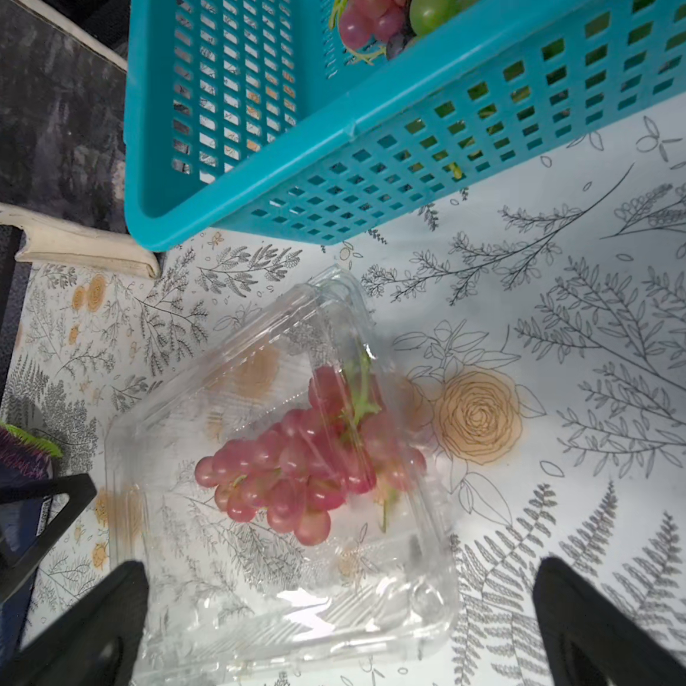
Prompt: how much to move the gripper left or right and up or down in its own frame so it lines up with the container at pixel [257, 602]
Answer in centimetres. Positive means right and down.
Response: [-4.8, 14.2]

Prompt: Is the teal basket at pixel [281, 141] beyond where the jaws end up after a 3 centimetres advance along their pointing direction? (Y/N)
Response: Y

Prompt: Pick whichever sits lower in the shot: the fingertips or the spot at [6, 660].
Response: the spot at [6, 660]

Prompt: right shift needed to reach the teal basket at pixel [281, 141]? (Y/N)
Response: N

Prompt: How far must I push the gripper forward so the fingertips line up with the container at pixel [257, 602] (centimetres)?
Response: 8.9

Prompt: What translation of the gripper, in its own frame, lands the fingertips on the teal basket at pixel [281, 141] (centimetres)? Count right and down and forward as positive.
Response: [-1.8, -8.9, 7.6]

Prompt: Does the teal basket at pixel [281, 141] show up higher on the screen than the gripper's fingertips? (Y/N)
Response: Y

